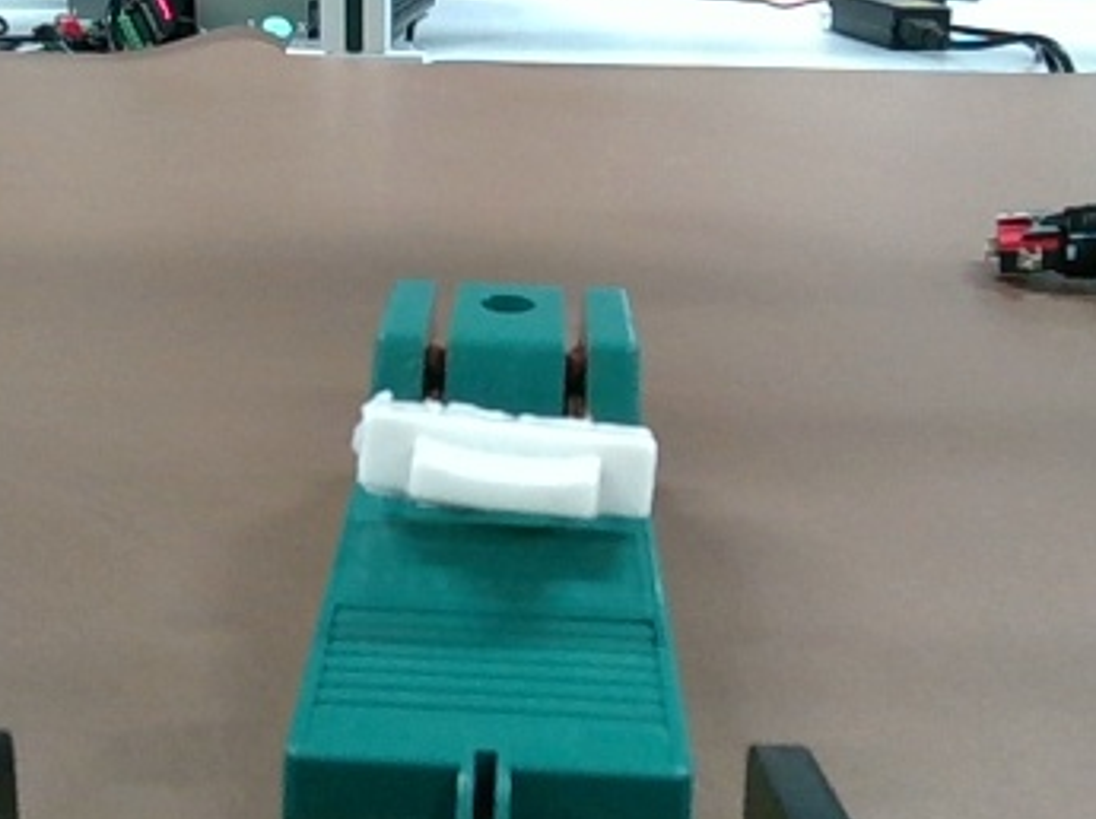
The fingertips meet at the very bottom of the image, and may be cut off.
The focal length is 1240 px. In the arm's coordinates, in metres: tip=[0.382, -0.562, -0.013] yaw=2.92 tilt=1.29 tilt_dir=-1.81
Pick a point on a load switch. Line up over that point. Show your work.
Load switch: pixel (487, 680)
Going straight down, the gripper lands at: (380, 808)
Error right in the picture: about 0.013 m
Error up in the picture: about -0.016 m (measured in the arm's xy plane; from this camera angle, the point appears above the landing spot)
Picture right, in the arm's axes = (cos(yaw), sin(yaw)) = (cos(2.92), sin(2.92)) = (-0.976, 0.220)
Picture up, in the arm's axes = (-sin(yaw), cos(yaw)) = (-0.220, -0.976)
Move = error right * picture right + error up * picture up = 0.013 * (-0.976, 0.220) + (-0.016) * (-0.220, -0.976) = (-0.009, 0.018) m
Target = tip + move = (0.382, -0.562) + (-0.009, 0.018) = (0.373, -0.544) m
Length of the move = sqrt((-0.009)^2 + 0.018^2) = 0.02012 m
Lined up already (within 0.02 m)? 0.02012 >= 0.02, so no
